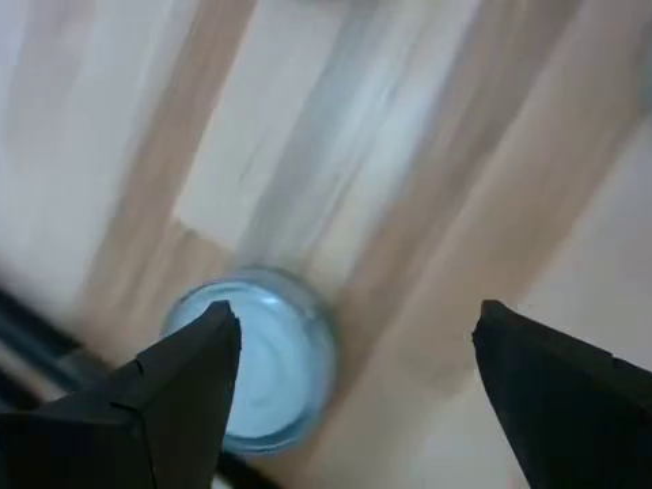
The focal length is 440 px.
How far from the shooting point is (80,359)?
0.875 feet

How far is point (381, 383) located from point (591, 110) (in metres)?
0.157

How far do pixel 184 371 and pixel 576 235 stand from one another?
0.601 feet

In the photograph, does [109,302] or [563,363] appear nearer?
[563,363]

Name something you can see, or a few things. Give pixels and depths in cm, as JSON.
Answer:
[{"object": "silver tin", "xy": [250, 356], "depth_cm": 20.9}]

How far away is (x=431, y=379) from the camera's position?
21.9 centimetres

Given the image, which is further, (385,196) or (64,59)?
(64,59)

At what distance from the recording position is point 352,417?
23.2 cm

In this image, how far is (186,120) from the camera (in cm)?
23.3

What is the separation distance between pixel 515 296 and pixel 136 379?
7.11 inches

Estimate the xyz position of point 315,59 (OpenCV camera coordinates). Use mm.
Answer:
(-5, -89, 212)

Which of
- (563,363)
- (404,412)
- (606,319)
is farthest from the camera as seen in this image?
(404,412)

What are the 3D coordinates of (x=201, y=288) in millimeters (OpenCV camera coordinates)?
(-62, 22, 217)

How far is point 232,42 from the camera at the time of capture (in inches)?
8.69

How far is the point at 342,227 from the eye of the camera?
0.220m

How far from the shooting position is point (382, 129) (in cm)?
20.9

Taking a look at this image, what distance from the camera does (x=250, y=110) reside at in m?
0.223

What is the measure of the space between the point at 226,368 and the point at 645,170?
0.189m
